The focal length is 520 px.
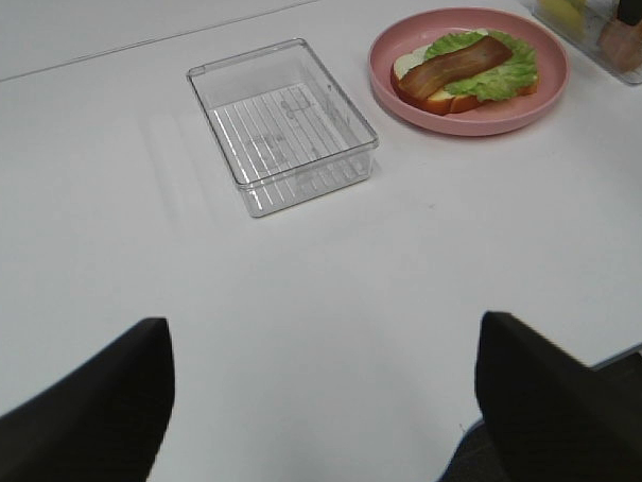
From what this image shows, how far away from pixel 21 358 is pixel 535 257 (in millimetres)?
404

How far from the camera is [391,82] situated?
0.572m

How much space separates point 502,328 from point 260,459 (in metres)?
0.277

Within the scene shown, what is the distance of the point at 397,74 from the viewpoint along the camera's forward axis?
0.557m

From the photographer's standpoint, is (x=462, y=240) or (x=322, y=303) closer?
(x=322, y=303)

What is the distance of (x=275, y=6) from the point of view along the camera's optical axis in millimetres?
701

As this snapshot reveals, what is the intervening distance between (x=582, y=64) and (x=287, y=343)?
46.4cm

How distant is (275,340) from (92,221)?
0.213 meters

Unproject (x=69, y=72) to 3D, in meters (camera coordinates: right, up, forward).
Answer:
(-0.303, 0.203, 0.628)

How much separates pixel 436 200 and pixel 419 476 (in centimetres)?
23.4

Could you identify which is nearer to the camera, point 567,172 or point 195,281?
point 195,281

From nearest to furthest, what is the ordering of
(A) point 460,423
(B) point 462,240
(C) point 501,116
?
(A) point 460,423 → (B) point 462,240 → (C) point 501,116

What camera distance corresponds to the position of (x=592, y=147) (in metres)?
0.504

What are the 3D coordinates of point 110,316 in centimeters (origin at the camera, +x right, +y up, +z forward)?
(-16.4, -5.9, 41.6)

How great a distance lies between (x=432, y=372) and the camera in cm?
37.4

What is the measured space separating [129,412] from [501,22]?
0.626m

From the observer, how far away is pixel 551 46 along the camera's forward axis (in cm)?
55.8

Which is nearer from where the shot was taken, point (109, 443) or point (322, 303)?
point (109, 443)

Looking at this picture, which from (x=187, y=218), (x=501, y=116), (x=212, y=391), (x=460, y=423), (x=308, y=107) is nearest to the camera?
(x=460, y=423)

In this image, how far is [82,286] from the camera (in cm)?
43.6

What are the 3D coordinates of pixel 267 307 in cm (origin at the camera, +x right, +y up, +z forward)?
(-4.2, -5.2, 41.4)

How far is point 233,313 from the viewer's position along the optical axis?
1.351ft

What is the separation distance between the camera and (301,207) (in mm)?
477
